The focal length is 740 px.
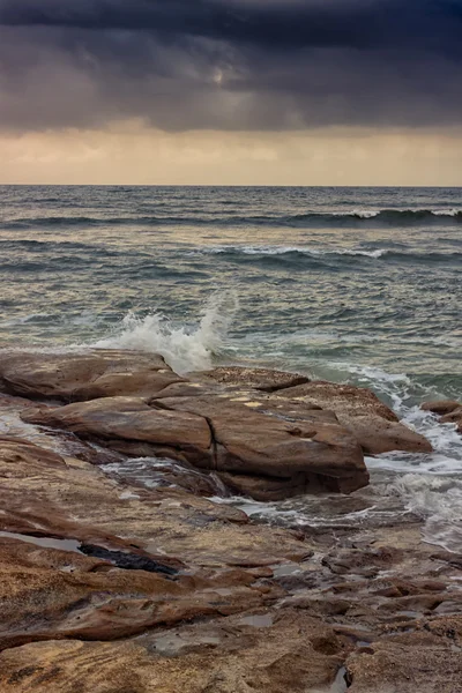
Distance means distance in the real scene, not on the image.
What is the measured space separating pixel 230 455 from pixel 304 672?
15.0 feet

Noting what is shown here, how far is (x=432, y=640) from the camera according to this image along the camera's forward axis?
457cm

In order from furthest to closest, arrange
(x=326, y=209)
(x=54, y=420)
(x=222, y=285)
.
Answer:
(x=326, y=209)
(x=222, y=285)
(x=54, y=420)

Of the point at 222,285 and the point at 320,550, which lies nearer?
the point at 320,550

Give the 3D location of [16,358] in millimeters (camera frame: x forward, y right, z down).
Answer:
(11844, -3410, 193)

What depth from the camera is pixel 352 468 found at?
8578mm

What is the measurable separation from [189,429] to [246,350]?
7398mm

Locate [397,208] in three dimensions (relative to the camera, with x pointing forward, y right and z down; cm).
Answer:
(6912, 1550, -1282)

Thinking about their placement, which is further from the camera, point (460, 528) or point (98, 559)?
point (460, 528)

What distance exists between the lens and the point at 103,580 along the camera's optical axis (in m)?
4.84

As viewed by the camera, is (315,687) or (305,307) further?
(305,307)

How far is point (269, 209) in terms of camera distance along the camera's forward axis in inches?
2603

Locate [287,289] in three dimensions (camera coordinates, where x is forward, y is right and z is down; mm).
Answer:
(25109, 1890, -1929)

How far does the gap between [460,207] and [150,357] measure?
66274 millimetres

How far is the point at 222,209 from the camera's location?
65625 millimetres

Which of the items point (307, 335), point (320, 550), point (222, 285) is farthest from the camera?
point (222, 285)

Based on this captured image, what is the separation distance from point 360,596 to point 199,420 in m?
3.88

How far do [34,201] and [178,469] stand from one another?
69033 millimetres

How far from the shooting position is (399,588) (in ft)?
18.7

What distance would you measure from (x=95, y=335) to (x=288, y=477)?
31.4 ft

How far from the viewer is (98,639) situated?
4172 mm

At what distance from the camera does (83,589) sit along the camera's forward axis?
4.66m

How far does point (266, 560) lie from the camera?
5941 mm
